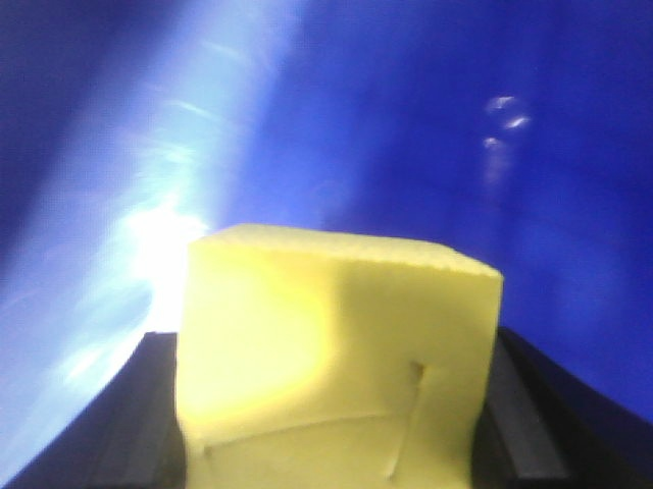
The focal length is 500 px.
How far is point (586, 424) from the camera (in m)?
0.071
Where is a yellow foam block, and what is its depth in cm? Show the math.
Pixel: (334, 350)
Endpoints: (178, 352), (485, 382)
Apparent size = √((485 − 178)² + (382 − 352)²) = 308 px
Real size ≈ 5.2 cm
Depth = focal length × real size / apparent size = 500 × 5.2 / 308 = 8.4 cm
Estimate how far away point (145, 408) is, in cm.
8.3
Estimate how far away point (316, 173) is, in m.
0.251
